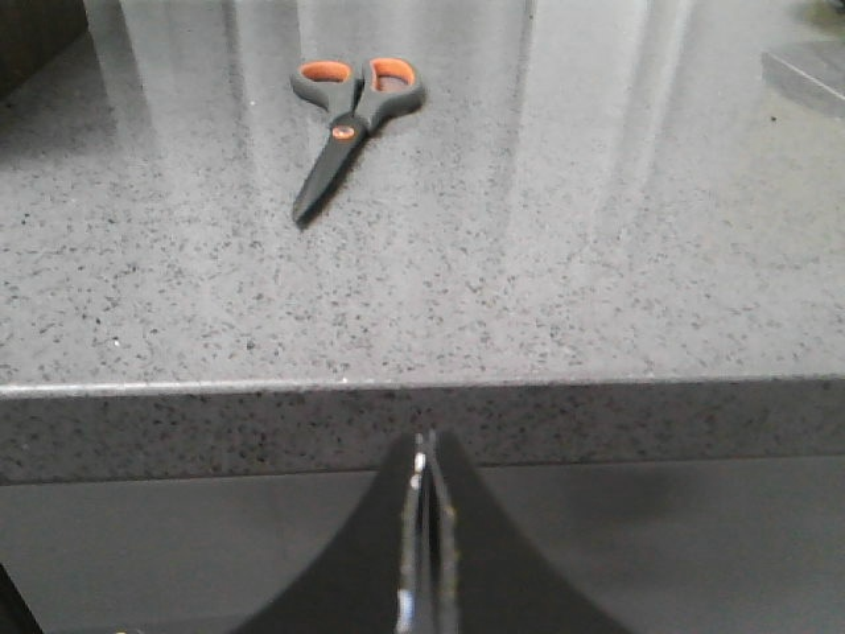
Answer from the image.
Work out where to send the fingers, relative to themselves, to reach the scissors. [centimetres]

3.4 centimetres to the left, 4.7 centimetres up and 26.8 centimetres forward

